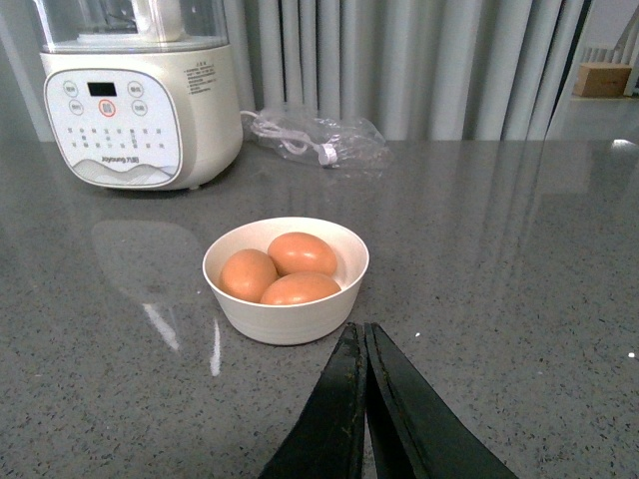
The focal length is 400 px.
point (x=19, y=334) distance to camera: 0.290 m
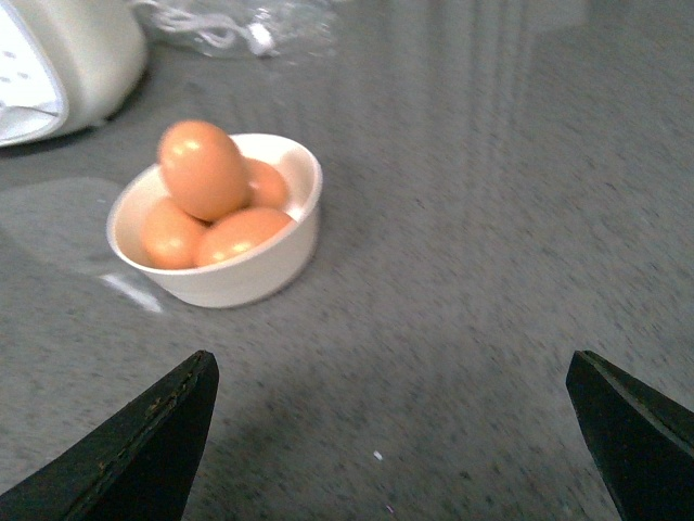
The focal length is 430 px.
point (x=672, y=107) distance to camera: 0.313 m
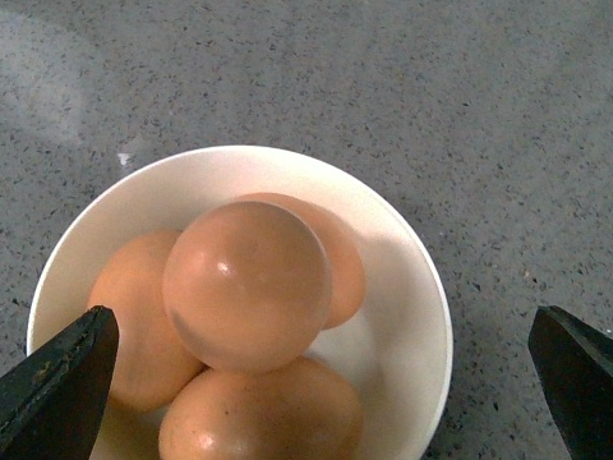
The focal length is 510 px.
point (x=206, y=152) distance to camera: 0.169 m
